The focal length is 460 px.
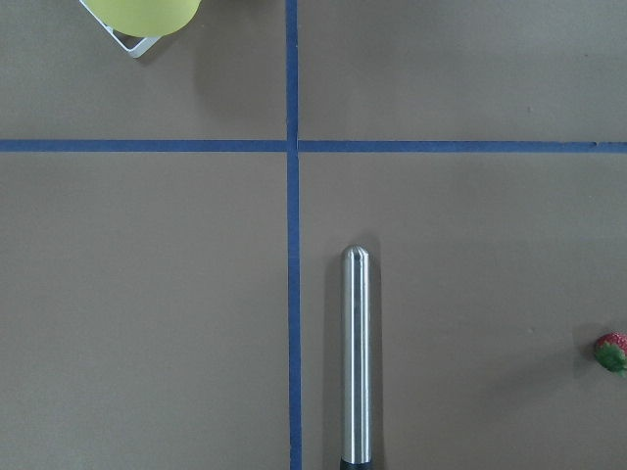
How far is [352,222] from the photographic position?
38.6cm

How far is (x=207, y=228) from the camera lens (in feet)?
1.240

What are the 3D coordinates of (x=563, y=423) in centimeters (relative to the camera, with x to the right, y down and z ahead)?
(21.8, 16.3, 39.7)

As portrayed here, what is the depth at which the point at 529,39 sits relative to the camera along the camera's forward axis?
39.6 centimetres

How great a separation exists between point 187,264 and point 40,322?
4.99 inches

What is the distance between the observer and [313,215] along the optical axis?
1.258 ft

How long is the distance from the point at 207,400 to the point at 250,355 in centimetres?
5.1

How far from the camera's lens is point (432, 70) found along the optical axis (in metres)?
0.390

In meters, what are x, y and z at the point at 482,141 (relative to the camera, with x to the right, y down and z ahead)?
(0.145, -0.083, 0.393)

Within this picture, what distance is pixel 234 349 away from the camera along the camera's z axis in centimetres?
37.9

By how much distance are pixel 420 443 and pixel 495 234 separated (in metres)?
0.190

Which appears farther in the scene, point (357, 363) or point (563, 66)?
point (563, 66)

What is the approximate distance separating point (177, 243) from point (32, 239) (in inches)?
4.57

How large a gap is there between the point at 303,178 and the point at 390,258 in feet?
0.328

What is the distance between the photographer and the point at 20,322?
0.368 meters

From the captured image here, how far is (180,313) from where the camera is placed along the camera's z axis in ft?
1.235

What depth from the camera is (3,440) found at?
367 mm

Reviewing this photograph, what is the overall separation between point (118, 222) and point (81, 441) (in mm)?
181

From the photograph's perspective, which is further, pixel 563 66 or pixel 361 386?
pixel 563 66

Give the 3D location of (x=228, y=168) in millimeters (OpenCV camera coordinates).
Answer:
(-71, -57, 379)
